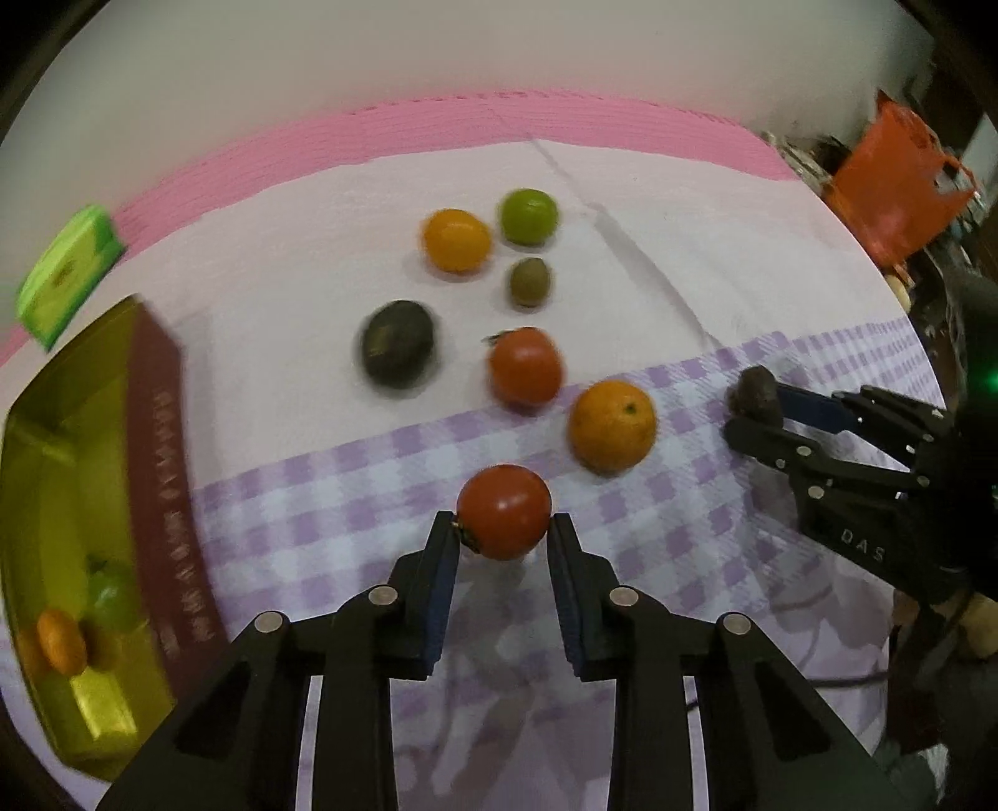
[request] Pick the farther one: the kiwi @ x=529, y=281 or the red tomato @ x=504, y=513.
[reply] kiwi
[request] Report the depth value at the green fruit @ x=527, y=216. I need it in centimetres. A rough figure will do. Digits only.
[reply] 19
[request] Which one is more distant from the lens: the dark fruit @ x=397, y=343 or the yellow-orange fruit @ x=456, y=241?
[reply] yellow-orange fruit
[request] Would you mind estimating how wide the red tomato @ x=504, y=513 is? I need it in centimetres. A rough figure will do. Digits only.
[reply] 3
